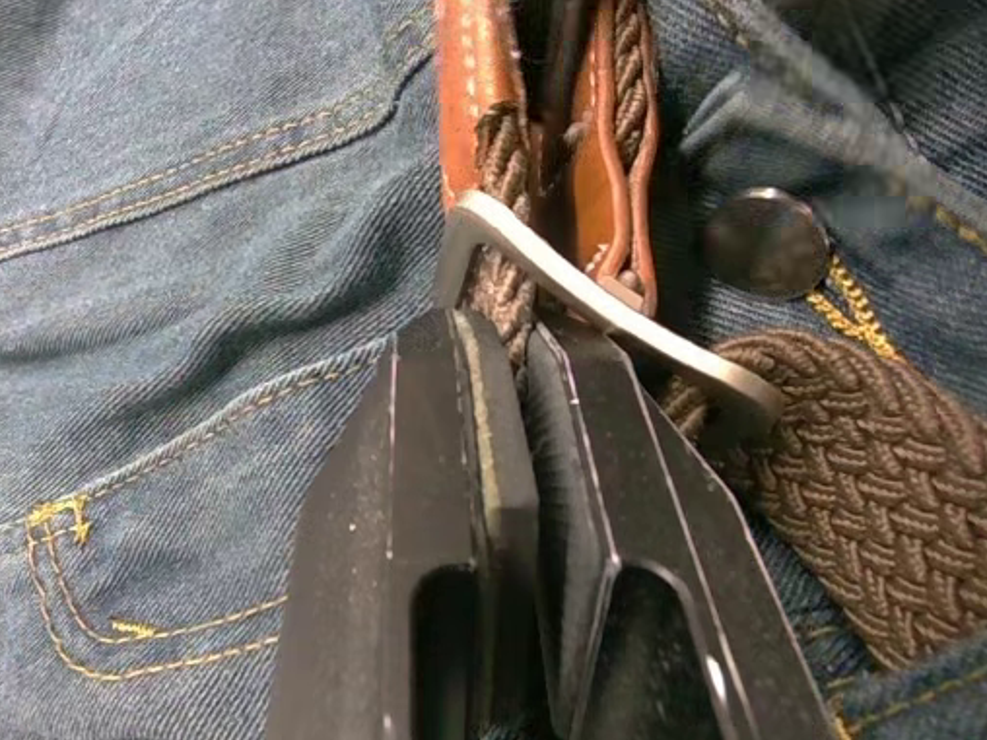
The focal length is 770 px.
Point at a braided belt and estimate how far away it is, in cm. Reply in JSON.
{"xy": [906, 478], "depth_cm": 7.9}
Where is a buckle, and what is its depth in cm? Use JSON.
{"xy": [595, 292], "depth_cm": 7.9}
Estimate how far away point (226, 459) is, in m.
0.135
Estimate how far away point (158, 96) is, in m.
0.189
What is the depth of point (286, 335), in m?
0.137
